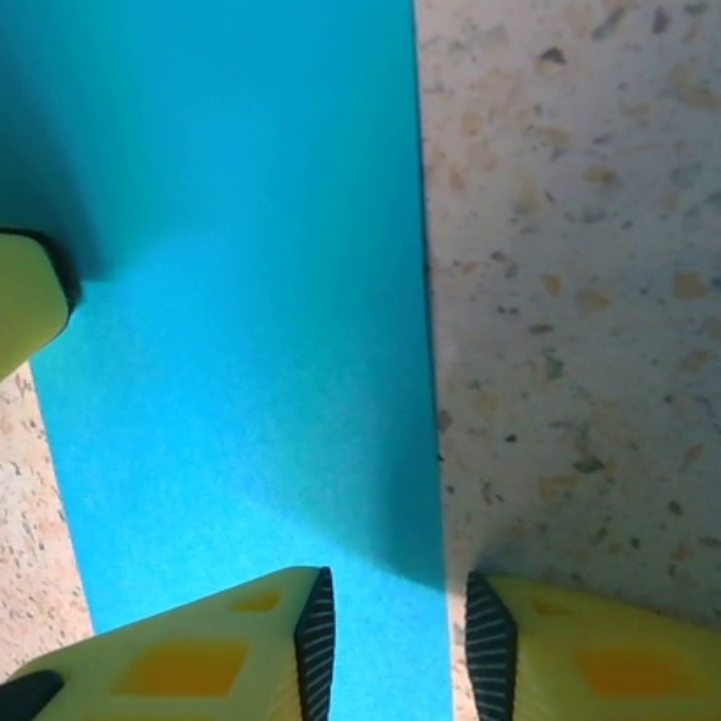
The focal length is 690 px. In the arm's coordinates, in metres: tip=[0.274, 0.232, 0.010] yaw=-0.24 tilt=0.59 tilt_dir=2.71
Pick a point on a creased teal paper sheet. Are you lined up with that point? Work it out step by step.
Creased teal paper sheet: at (183, 90)
Going straight down, the gripper lands at: (423, 580)
Error right in the image ≈ -0.037 m
Error up in the image ≈ 0.065 m
Image right, in the arm's axes = (cos(yaw), sin(yaw)) = (cos(-0.24), sin(-0.24)) = (0.971, -0.238)
Image up, in the arm's axes = (-sin(yaw), cos(yaw)) = (0.238, 0.971)
Move = error right × image right + error up × image up = -0.037 × (0.971, -0.238) + 0.065 × (0.238, 0.971) = (-0.020, 0.072) m
Target = tip + move = (0.274, 0.232) + (-0.020, 0.072) = (0.254, 0.304) m
Distance to move = √((-0.020)² + 0.072²) = 0.075 m
Lined up (within 0.02 m)? 0.075 ≥ 0.02, so no
